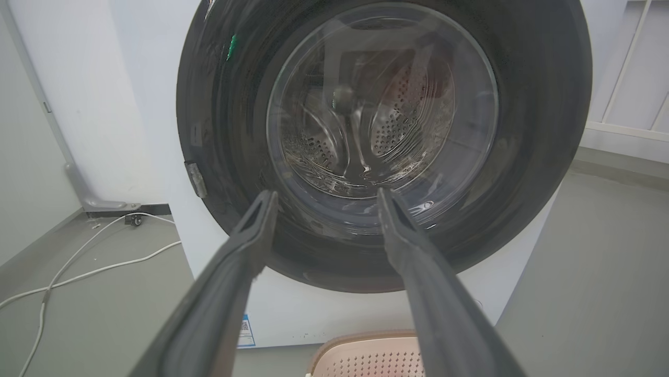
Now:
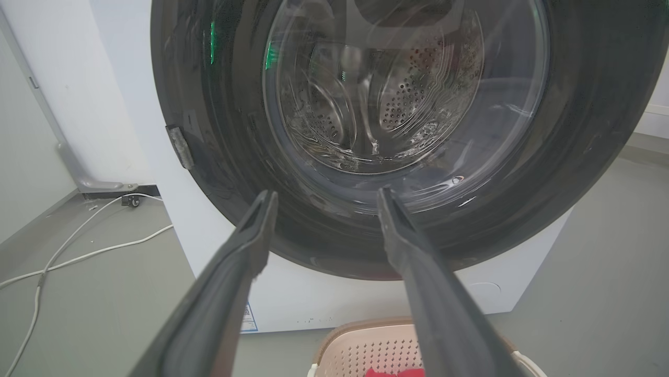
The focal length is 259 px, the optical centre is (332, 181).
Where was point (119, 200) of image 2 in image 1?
[122, 219]
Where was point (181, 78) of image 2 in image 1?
[199, 124]
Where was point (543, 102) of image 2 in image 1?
[502, 140]
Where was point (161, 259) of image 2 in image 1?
[162, 277]
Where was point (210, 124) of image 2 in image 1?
[221, 160]
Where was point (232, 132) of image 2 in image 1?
[239, 165]
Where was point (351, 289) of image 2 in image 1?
[343, 304]
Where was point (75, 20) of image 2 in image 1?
[90, 51]
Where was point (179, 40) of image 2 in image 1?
[199, 94]
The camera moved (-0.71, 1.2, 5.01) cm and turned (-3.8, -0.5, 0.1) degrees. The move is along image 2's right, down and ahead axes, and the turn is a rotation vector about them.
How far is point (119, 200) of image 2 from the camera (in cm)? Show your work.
Match in image 1: (122, 219)
Lens distortion: small
Corrected for the turn = (122, 219) rotated by (3.8, 0.5, -0.1) degrees = (127, 202)
Disparity in x = 127 - 119 = 8 px, too small to triangulate
Depth by eye: about 99.3 cm
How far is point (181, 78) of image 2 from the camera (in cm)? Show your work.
Match in image 1: (199, 124)
Lens distortion: small
Corrected for the turn = (199, 124) rotated by (3.8, 0.5, -0.1) degrees = (200, 106)
Disparity in y = 106 - 78 = 28 px
Pixels from centre = 106 - 181 = -75 px
Depth = (focal length * move down - pixels from centre * move ahead) / disparity = (259 * 1.2 - (-75) * 5.01) / 28 = (310.8 - (-375.75)) / 28 = 686.55 / 28 = 24.5 cm
